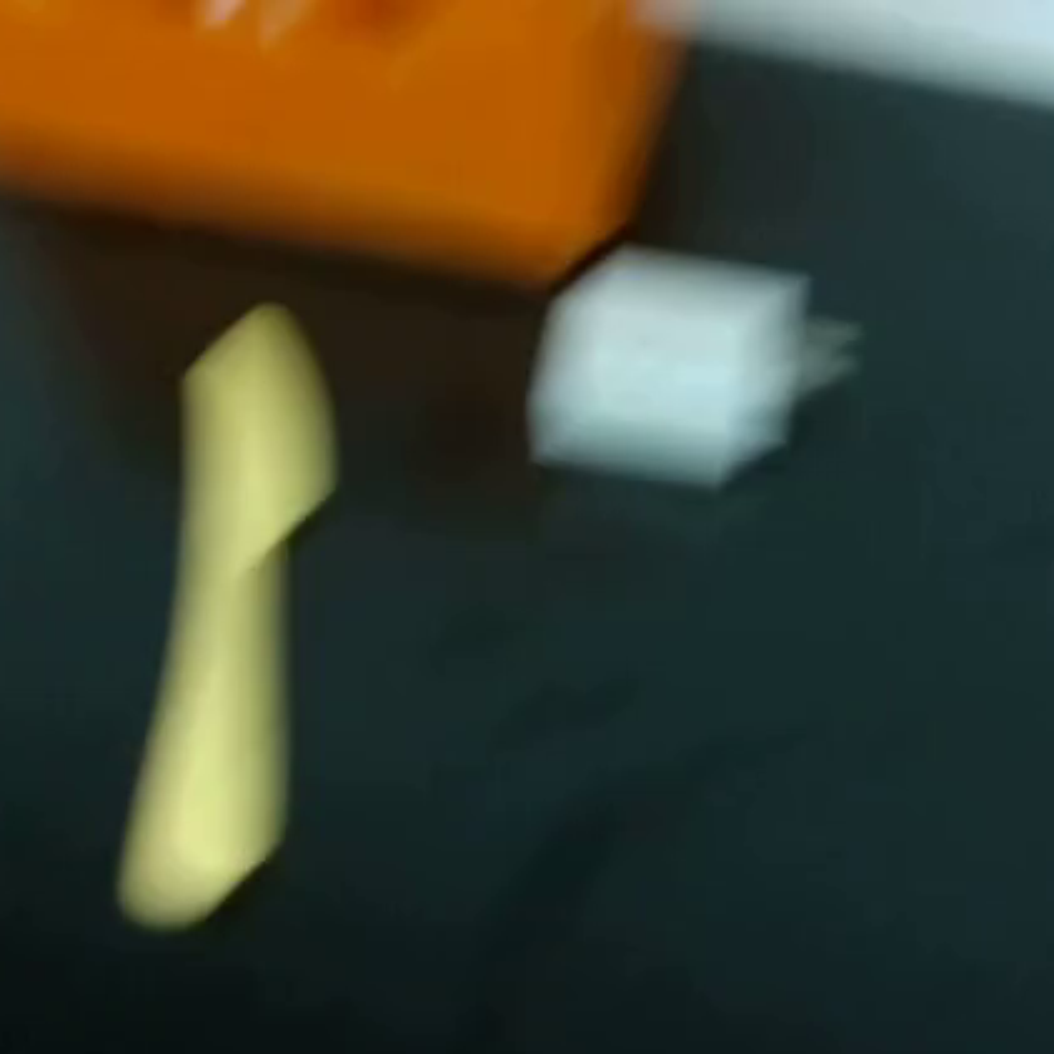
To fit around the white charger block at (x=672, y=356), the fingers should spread 72mm.
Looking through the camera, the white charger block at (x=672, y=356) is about 386mm away.
